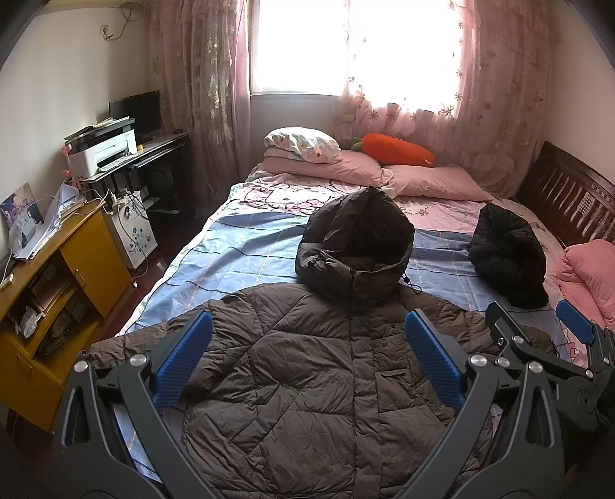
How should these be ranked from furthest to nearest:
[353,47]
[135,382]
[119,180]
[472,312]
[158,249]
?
[158,249], [119,180], [353,47], [472,312], [135,382]

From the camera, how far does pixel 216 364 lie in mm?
382

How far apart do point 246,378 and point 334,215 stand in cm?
48.0

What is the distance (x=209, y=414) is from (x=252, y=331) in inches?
7.74

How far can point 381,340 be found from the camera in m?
0.468

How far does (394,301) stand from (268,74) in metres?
1.607

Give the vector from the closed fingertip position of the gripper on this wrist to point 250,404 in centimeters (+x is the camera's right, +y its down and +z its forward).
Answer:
(-10.2, 25.2, 21.3)

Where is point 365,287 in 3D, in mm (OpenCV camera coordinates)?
(134, 98, 526)

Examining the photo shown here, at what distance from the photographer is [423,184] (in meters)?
1.091

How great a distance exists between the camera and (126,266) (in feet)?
4.041

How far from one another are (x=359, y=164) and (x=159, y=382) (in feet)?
4.306

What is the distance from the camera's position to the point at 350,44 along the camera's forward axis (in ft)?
3.231

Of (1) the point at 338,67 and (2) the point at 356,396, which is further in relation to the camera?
(1) the point at 338,67

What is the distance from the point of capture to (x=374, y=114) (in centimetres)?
127.7

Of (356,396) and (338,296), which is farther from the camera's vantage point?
(338,296)

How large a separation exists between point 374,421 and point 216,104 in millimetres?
1695

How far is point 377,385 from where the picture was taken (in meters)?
0.388

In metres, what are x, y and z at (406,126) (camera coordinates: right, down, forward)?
(0.638, -0.759, 1.286)

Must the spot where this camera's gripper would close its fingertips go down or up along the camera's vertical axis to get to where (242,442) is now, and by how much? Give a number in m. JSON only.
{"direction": "down", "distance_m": 0.292}

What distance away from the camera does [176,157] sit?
149.6 centimetres

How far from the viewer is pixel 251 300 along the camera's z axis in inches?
20.40

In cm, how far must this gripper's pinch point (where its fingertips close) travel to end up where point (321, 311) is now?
39.8

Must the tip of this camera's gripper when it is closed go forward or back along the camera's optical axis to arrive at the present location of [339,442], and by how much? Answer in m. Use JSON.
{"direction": "forward", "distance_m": 0.165}

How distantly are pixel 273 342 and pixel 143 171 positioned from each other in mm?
1819

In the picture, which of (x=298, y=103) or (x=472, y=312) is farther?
(x=298, y=103)

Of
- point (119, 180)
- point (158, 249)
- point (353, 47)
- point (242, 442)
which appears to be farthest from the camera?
point (158, 249)

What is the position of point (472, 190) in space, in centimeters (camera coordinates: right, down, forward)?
(98.3, -32.2, 113.1)
